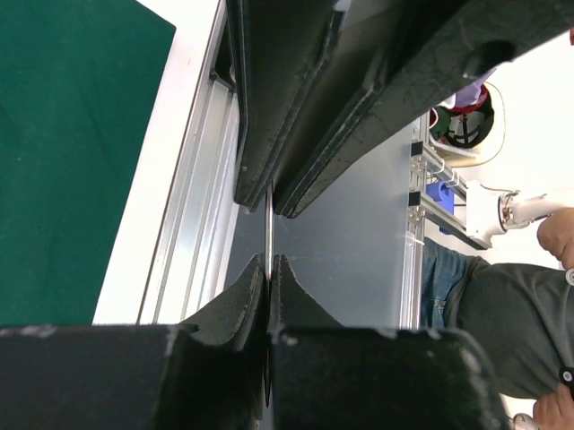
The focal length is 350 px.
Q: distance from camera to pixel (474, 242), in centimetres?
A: 90 centimetres, roughly.
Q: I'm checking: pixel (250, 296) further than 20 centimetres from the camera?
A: No.
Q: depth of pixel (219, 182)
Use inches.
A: About 16 inches.
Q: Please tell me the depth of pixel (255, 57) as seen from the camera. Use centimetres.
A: Somewhere near 7 centimetres.
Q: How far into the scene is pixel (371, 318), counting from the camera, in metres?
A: Estimated at 0.61 metres.
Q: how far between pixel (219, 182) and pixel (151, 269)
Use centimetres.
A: 13 centimetres or so.
